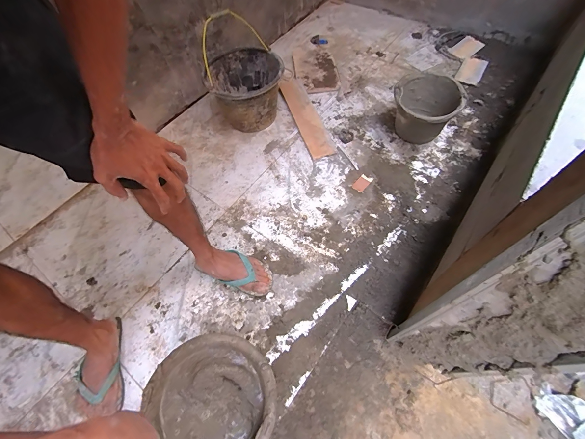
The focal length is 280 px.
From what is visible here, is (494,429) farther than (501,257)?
Yes

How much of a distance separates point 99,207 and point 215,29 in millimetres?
815

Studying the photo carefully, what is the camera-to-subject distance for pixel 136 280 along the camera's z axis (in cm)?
83.6

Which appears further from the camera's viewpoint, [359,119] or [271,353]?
[359,119]

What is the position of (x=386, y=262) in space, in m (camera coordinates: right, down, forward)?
(0.268, 0.122, 0.810)

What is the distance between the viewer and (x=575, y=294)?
25.3 cm

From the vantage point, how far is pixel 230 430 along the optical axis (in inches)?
21.64

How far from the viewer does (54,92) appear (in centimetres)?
35.5

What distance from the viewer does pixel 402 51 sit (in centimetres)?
128.0

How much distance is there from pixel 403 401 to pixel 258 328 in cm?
40.3

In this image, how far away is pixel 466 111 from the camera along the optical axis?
3.532ft

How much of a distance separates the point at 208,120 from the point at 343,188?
62.2 centimetres

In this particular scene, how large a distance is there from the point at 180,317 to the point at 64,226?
53.7 cm

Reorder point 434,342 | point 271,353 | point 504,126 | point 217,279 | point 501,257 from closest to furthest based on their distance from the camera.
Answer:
point 501,257 < point 434,342 < point 271,353 < point 217,279 < point 504,126

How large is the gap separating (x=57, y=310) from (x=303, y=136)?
0.857 metres

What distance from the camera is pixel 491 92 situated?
1.099 meters

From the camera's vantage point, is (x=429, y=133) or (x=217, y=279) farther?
(x=429, y=133)

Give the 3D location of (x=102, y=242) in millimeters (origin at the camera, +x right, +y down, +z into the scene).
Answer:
(-606, 75, 909)

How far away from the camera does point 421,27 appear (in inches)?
53.01

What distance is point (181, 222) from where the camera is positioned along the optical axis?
2.057 feet

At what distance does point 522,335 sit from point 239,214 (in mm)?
751

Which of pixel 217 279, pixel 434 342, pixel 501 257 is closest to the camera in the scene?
pixel 501 257

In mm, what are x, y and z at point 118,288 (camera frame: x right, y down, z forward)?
(-506, 201, 825)
